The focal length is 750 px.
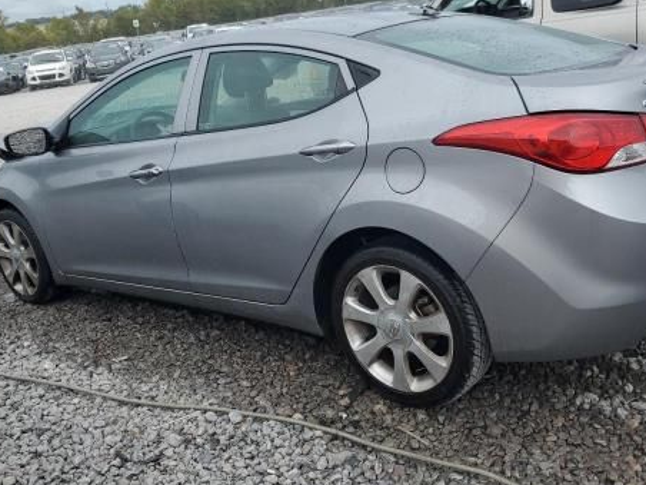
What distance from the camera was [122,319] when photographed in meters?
4.37

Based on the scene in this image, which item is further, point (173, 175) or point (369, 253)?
point (173, 175)

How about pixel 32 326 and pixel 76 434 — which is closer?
pixel 76 434

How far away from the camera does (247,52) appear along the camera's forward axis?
337 centimetres

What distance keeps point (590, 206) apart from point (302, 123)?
1188mm

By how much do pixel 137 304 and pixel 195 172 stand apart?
1.47m

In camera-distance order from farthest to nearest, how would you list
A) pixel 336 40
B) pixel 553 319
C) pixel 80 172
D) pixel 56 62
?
pixel 56 62
pixel 80 172
pixel 336 40
pixel 553 319

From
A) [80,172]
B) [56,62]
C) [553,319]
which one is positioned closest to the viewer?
[553,319]

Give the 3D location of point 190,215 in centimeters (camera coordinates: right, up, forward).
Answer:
(-61, 13, 344)

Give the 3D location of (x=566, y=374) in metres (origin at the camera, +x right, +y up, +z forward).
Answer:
(1.01, -0.55, 3.15)

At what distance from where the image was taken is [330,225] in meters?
2.89

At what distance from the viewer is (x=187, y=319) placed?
166 inches

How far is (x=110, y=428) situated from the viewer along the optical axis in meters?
3.23

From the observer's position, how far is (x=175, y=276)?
12.1 ft

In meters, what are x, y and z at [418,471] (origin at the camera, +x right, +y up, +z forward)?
(0.34, -0.81, 2.71)

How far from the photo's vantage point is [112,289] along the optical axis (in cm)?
415

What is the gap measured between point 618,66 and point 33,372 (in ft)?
10.1

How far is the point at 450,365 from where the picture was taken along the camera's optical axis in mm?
2764

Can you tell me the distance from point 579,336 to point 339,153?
1077mm

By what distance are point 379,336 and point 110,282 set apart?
1.81 meters

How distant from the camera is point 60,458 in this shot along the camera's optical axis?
3.06m

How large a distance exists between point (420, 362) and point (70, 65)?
99.0 ft

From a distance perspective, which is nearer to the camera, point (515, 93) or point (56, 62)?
point (515, 93)
